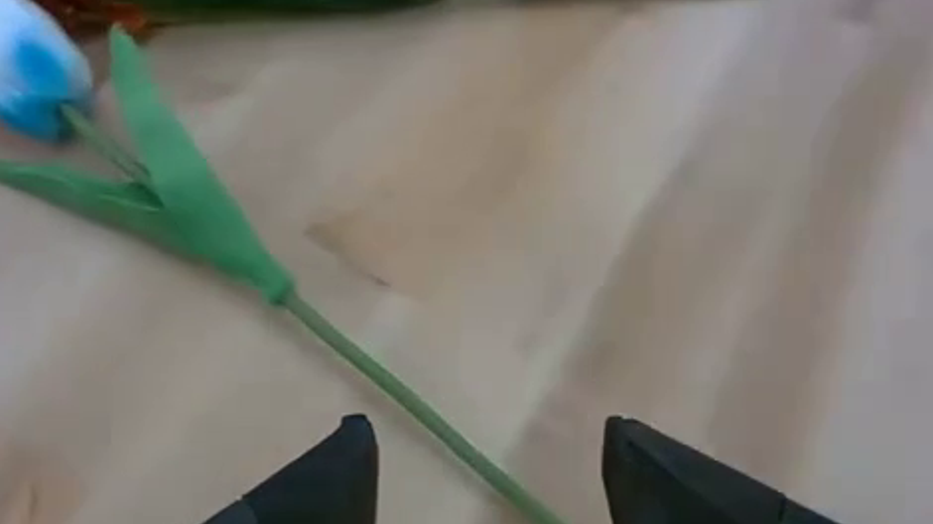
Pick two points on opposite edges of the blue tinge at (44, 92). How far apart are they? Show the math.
Actual size ≈ 2.3 cm
Opposite edges: (22, 132), (60, 64)
Size in the image = √((60 - 22)² + (132 - 64)²) = 78 px
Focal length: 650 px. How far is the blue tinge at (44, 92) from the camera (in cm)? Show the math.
Depth = focal length · actual size / size in the image = 650 · 2.3 / 78 = 19.2 cm
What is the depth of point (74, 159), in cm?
20.4
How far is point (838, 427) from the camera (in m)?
0.19
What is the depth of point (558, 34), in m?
0.24
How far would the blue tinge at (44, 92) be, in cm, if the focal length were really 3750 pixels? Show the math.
Depth = focal length · actual size / size in the image = 3750 · 2.3 / 78 = 110.6 cm
